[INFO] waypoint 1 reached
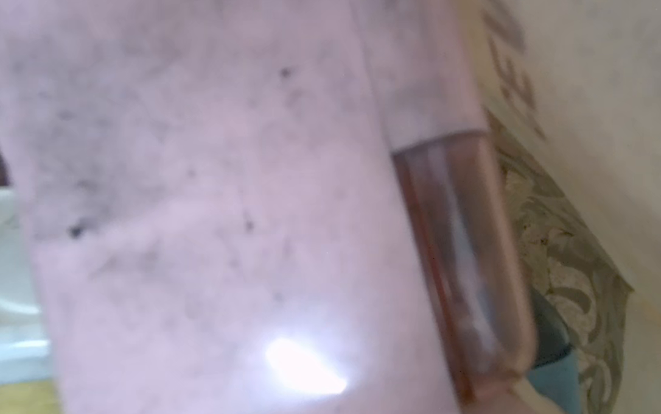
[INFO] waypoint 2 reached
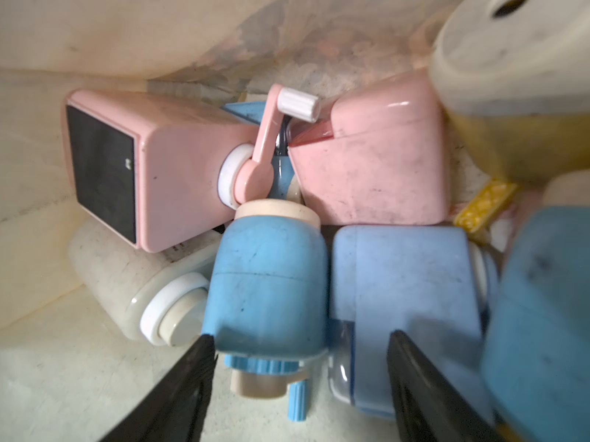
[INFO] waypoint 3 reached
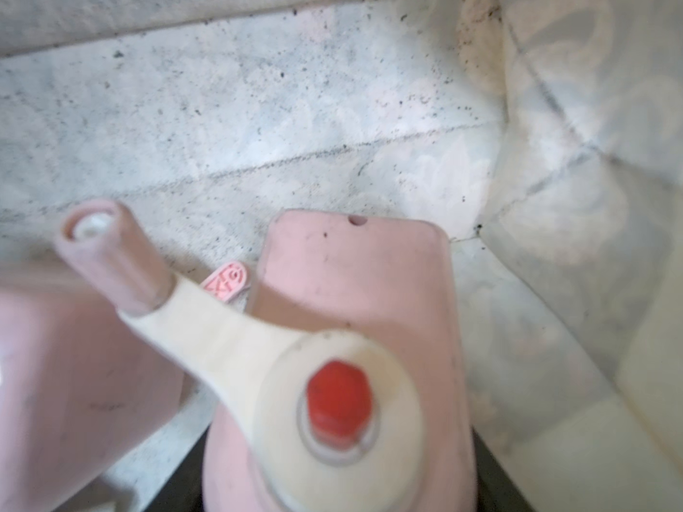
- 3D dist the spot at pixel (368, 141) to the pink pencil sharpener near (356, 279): 7.4 cm
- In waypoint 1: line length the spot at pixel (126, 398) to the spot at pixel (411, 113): 4.9 cm
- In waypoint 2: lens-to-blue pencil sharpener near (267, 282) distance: 10.7 cm
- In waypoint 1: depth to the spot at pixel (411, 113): 5.3 cm
